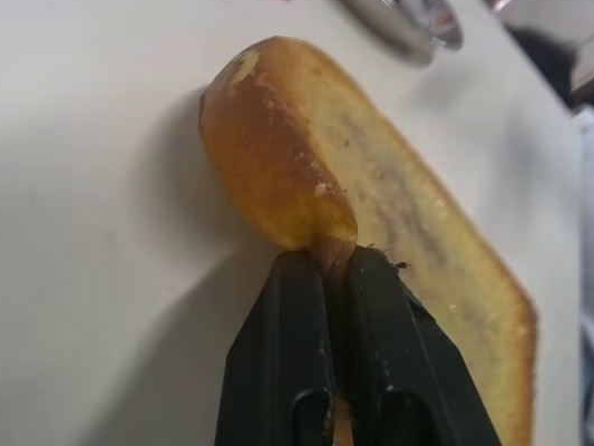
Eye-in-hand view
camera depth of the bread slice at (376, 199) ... 13.0 cm
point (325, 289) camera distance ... 8.2 cm
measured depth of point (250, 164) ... 9.3 cm
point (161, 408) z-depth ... 8.3 cm
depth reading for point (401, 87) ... 25.0 cm
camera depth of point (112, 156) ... 10.0 cm
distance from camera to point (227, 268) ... 10.3 cm
